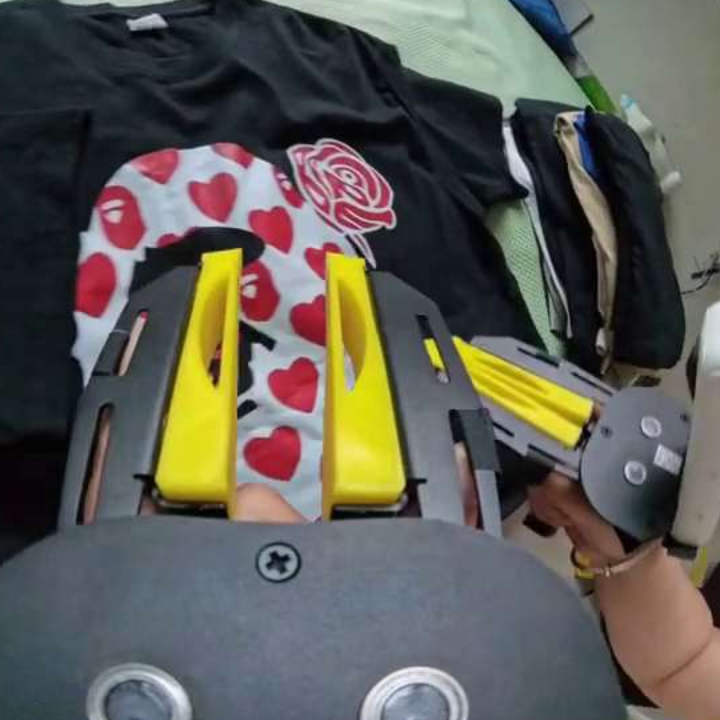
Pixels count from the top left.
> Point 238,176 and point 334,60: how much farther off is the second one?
2.8 inches.
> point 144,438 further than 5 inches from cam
No.
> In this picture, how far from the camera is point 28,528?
5.8 inches.
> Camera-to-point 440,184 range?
14.1 inches.
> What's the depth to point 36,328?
6.0 inches.
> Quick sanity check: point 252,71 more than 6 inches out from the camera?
Yes.
